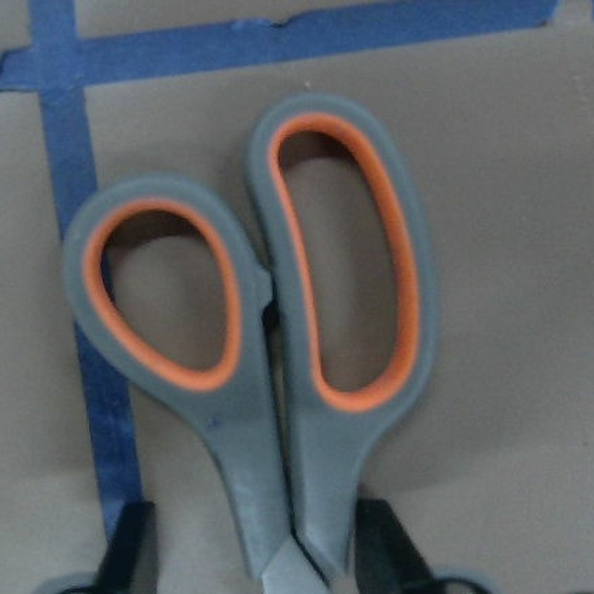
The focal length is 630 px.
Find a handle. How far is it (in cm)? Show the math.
Position in the image: (336, 424)
Edges: (284, 338), (435, 317)
Size in the image = √((435 − 284)² + (338 − 317)²) = 152 px
Physical size ≈ 3.5 cm
Distance = focal length × physical size / size in the image = 630 × 3.5 / 152 = 14.5 cm
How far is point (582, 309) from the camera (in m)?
0.146
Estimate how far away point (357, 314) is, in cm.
14.5
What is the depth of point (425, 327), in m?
0.143
